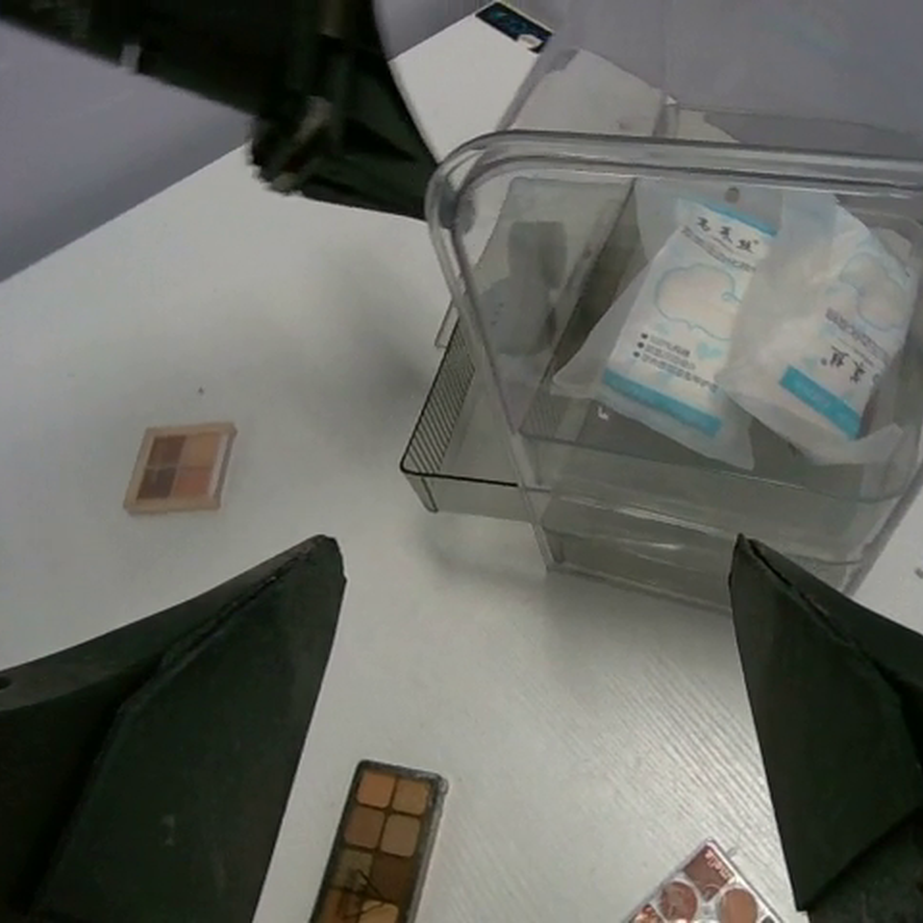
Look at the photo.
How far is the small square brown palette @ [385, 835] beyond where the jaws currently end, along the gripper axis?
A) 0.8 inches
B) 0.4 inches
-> A)
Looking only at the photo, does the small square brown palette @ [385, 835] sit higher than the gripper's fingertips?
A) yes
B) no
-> B)
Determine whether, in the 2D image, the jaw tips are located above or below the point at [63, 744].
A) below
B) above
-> B)
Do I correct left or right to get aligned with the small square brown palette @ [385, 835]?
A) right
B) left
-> B)
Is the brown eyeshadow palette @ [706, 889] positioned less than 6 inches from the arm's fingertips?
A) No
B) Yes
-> A)
